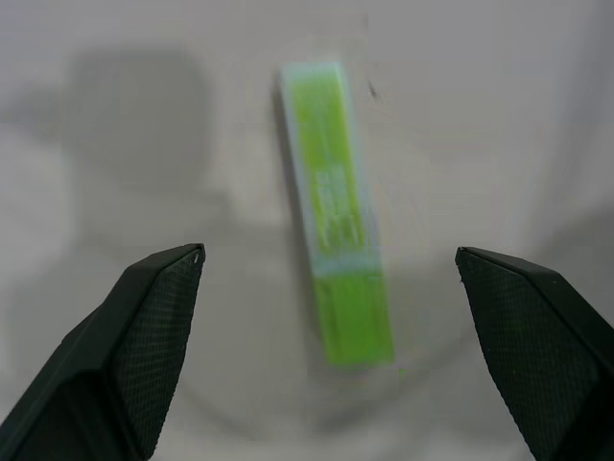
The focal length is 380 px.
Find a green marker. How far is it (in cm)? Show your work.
Pixel: (337, 212)
Edge pixels: (311, 64), (362, 362)
Apparent span = sqrt((362 - 311)**2 + (362 - 64)**2) = 302 px
Actual span ~ 12.0 cm
Depth = focal length * actual span / apparent span = 380 * 12.0 / 302 = 15.1 cm
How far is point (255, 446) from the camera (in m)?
0.152
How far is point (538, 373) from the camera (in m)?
0.070
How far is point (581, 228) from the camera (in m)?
0.141
